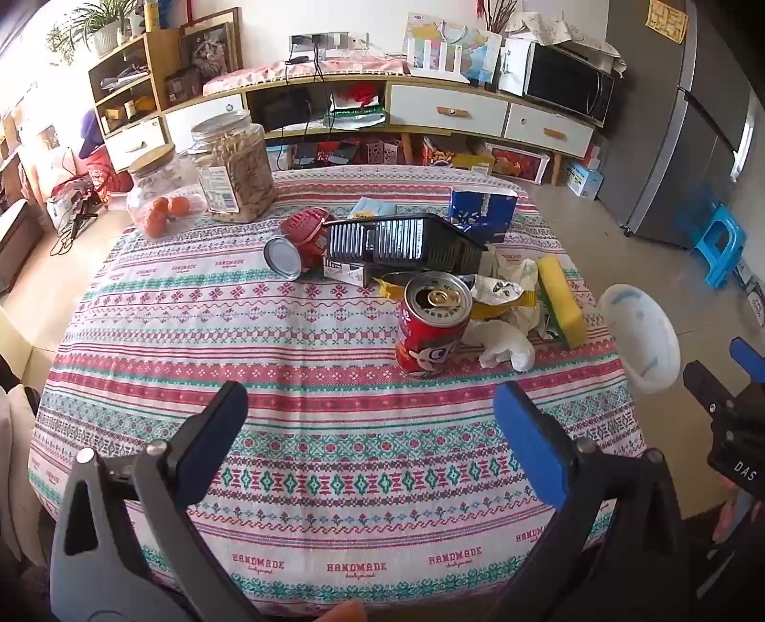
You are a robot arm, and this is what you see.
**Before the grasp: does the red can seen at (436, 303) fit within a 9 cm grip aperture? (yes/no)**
Yes

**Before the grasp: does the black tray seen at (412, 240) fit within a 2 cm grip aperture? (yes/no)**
No

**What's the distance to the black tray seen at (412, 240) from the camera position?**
It's about 19.0 cm away.

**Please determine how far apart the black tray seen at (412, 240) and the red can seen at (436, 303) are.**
The distance is about 4.5 cm.

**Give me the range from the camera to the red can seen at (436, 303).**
19.7 cm or so.

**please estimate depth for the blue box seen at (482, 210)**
Looks like 36.0 cm.

